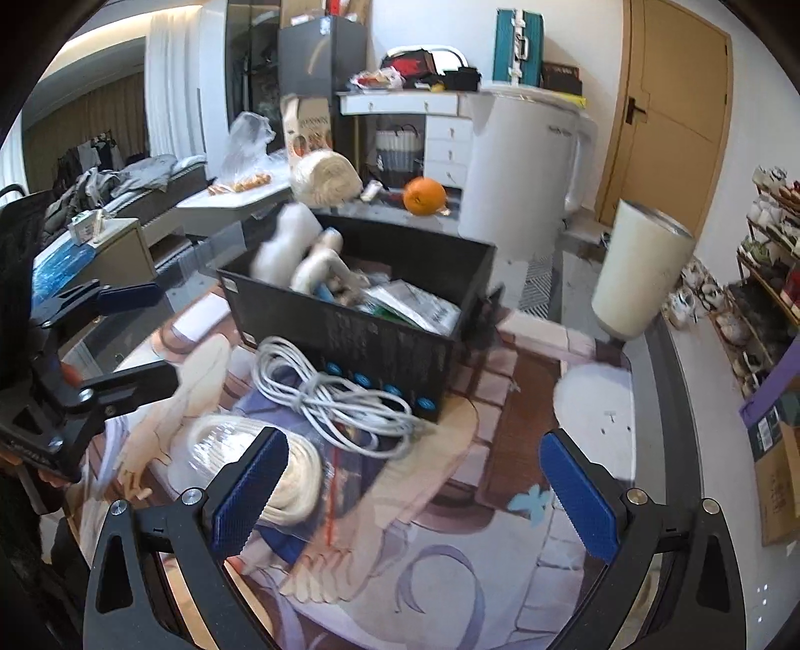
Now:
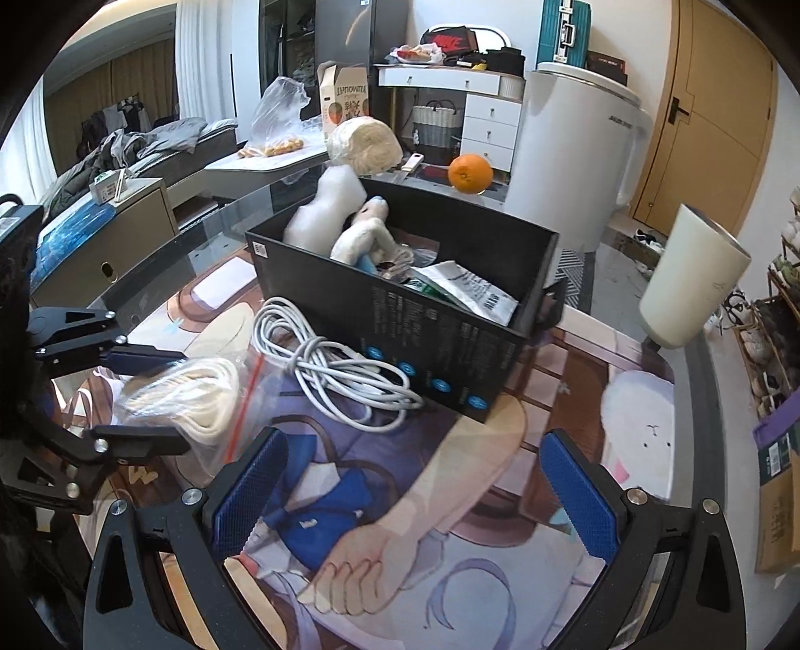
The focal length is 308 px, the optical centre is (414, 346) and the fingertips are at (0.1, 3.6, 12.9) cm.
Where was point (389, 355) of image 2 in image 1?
[345, 369]
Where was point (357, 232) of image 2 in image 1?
[313, 263]
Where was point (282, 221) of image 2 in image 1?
[248, 258]
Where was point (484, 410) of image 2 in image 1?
[434, 411]
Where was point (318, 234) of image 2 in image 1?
[280, 268]
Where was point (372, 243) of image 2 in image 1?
[328, 272]
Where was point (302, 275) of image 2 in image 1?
[268, 306]
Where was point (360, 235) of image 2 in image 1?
[316, 266]
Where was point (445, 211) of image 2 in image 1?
[393, 236]
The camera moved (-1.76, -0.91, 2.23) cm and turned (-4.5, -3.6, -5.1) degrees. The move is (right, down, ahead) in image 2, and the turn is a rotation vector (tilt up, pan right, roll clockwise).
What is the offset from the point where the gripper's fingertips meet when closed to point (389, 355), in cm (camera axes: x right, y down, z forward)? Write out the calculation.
Match in image 1: (345, 369)
Lens distortion: small
With the camera's turn undone = (345, 369) rotated by (4.5, 3.6, 5.1) degrees = (364, 339)
Disparity in x = 364 − 389 = -25 px
Pixels from centre = 364 − 414 = -50 px
Depth = (focal length × move right − pixels from centre × move ahead) ÷ disparity = (308 × (-1.76) − (-50) × 2.23) ÷ (-25) = (-542.08 − (-111.5)) ÷ (-25) = -430.58 ÷ (-25) = 17.2 cm
Right of the camera = (x − centre x) × depth ÷ focal length = (389 − 414) × 17.2 ÷ 308 = -1.4 cm
Down from the camera = (y − centre y) × depth ÷ focal length = (355 − 346) × 17.2 ÷ 308 = 0.5 cm
From the fingertips = (right, down, depth) − fingertips = (-1.4, 0.5, 17.2) − (0.1, 3.6, 12.9) = (-1.5, -3.1, 4.3) cm
Between the fingers? no
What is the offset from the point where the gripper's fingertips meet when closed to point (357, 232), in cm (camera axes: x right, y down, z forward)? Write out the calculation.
Match in image 1: (313, 263)
Lens distortion: too large to triangulate
Depth by eye ≈ 18.8 cm
Right of the camera ≈ -3.7 cm
Down from the camera ≈ -7.4 cm
From the fingertips = (right, down, depth) − fingertips = (-3.7, -7.4, 18.8) − (0.1, 3.6, 12.9) = (-3.8, -11.0, 5.9) cm
Between the fingers? no
